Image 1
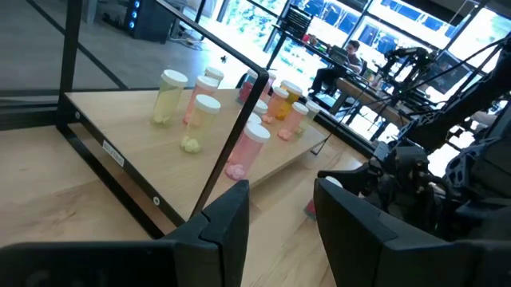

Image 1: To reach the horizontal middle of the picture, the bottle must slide right.
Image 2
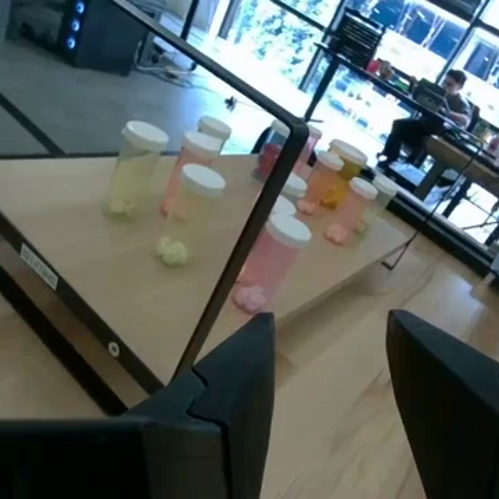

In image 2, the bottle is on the left.
